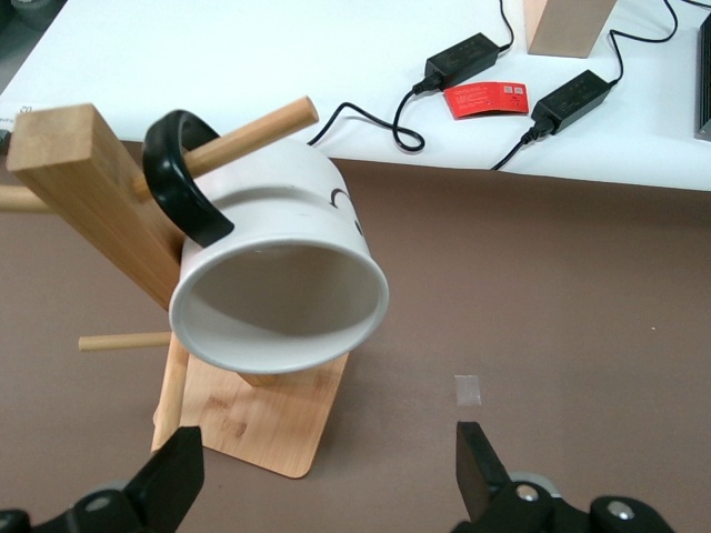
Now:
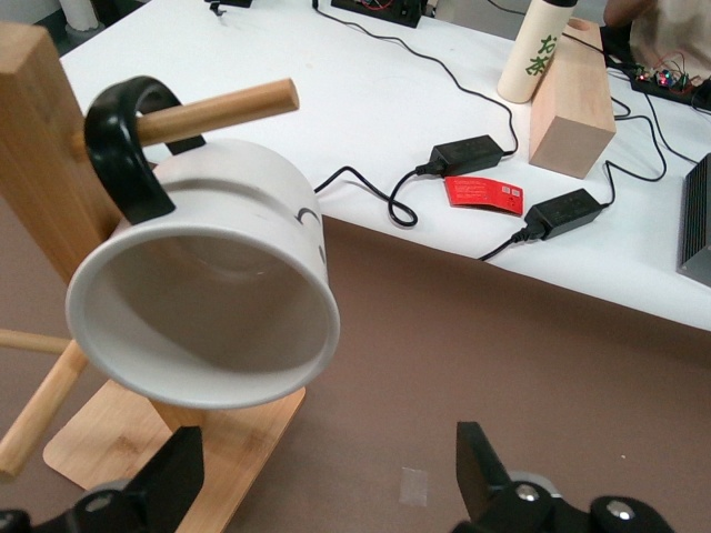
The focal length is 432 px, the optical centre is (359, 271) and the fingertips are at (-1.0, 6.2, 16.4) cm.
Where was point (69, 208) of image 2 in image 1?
[146, 242]
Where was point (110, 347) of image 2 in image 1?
[206, 341]
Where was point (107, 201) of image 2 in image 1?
[168, 225]
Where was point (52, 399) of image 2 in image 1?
[176, 391]
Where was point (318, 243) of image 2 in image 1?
[353, 218]
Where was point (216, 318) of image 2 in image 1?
[276, 296]
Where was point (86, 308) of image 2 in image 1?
[184, 320]
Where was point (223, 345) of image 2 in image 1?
[290, 318]
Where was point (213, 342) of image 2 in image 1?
[280, 316]
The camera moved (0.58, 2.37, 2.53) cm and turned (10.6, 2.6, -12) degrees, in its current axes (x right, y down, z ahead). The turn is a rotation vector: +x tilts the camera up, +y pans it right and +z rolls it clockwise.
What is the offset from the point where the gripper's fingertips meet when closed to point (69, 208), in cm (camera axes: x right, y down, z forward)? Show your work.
Same point in image 1: (146, 242)
Lens distortion: small
With the camera's turn undone = (146, 242) rotated by (-10.6, -2.6, 12) degrees = (125, 275)
Shift in y = 275 − 208 = 67 px
Pixels from centre = 275 − 271 = 4 px
Depth = (focal length × move down − pixels from centre × move ahead) / shift = (432 × 2.37 − 4 × 2.53) / 67 = (1023.84 − 10.12) / 67 = 1013.72 / 67 = 15.1 cm
Right of the camera ≈ -10.3 cm
Down from the camera ≈ -2.2 cm
Offset = (right, down, depth) − fingertips = (-10.3, -2.2, 15.1) − (-1.0, 6.2, 16.4) = (-9.3, -8.4, -1.3) cm
If I closed now, would that point be between the fingertips? no
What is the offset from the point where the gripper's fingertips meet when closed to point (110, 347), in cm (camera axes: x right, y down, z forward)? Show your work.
Same point in image 1: (206, 341)
Lens distortion: small
With the camera's turn undone = (206, 341) rotated by (-10.6, -2.6, 12) degrees = (156, 390)
Shift in x = 156 − 110 = 46 px
Pixels from centre = 156 − 359 = -203 px
Depth = (focal length × move right − pixels from centre × move ahead) / shift = (432 × 0.58 − (-203) × 2.53) / 46 = (250.56 − (-513.59)) / 46 = 764.15 / 46 = 16.6 cm
Right of the camera ≈ -9.7 cm
Down from the camera ≈ 3.0 cm
Offset = (right, down, depth) − fingertips = (-9.7, 3.0, 16.6) − (-1.0, 6.2, 16.4) = (-8.7, -3.2, 0.2) cm
If I closed now, would that point be between the fingertips? no
